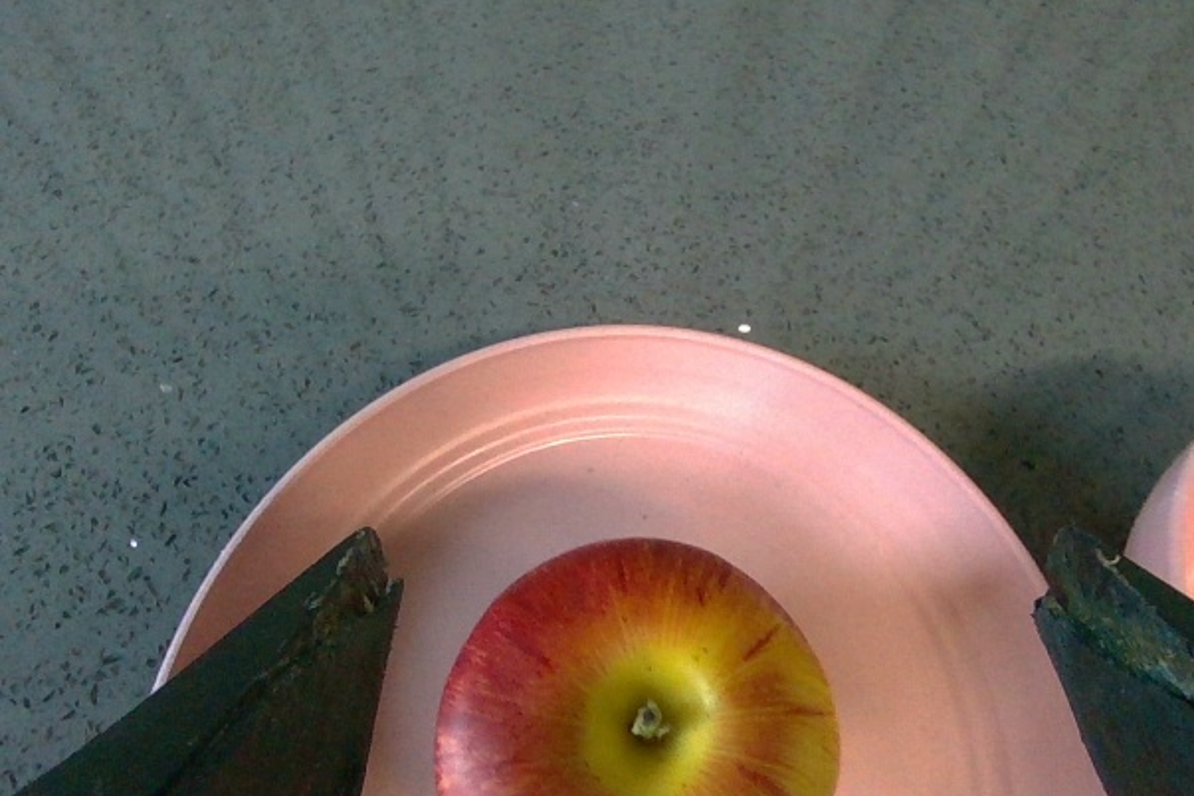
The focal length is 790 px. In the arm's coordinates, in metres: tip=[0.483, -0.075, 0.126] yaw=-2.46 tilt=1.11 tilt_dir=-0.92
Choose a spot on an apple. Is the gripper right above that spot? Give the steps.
Apple: pixel (638, 707)
Spot straight below the gripper: (667, 615)
Offset right in the picture: about -0.005 m
Offset up in the picture: about -0.014 m
Picture right, in the arm's axes = (cos(yaw), sin(yaw)) = (cos(-2.46), sin(-2.46)) = (-0.777, -0.630)
Picture up, in the arm's axes = (-sin(yaw), cos(yaw)) = (0.630, -0.777)
Move = offset right * picture right + offset up * picture up = -0.005 * (-0.777, -0.630) + (-0.014) * (0.630, -0.777) = (-0.005, 0.014) m
Target = tip + move = (0.483, -0.075) + (-0.005, 0.014) = (0.478, -0.061) m
Length of the move = sqrt((-0.005)^2 + 0.014^2) = 0.015 m
Lined up (within 0.02 m)? 0.015 < 0.02, so yes
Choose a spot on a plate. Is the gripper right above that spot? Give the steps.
Plate: pixel (832, 462)
Spot straight below the gripper: (667, 615)
Offset right in the picture: about 0.051 m
Offset up in the picture: about 0.056 m
Picture right, in the arm's axes = (cos(yaw), sin(yaw)) = (cos(-2.46), sin(-2.46)) = (-0.777, -0.630)
Picture up, in the arm's axes = (-sin(yaw), cos(yaw)) = (0.630, -0.777)
Move = offset right * picture right + offset up * picture up = 0.051 * (-0.777, -0.630) + 0.056 * (0.630, -0.777) = (-0.004, -0.076) m
Target = tip + move = (0.483, -0.075) + (-0.004, -0.076) = (0.479, -0.151) m
Length of the move = sqrt((-0.004)^2 + (-0.076)^2) = 0.076 m
Lined up (within 0.02 m)? 0.076 >= 0.02, so no
